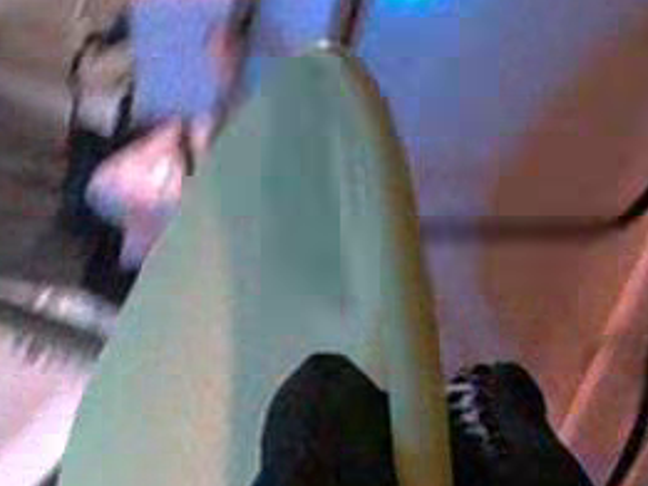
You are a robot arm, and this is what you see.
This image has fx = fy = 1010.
depth reading for pixel (326, 298) - 14.5 cm
further back: pixel (564, 333) or pixel (368, 420) - pixel (564, 333)
pixel (346, 90) depth from viewpoint - 11.0 cm
pixel (132, 189) z distance from camera - 47.6 cm
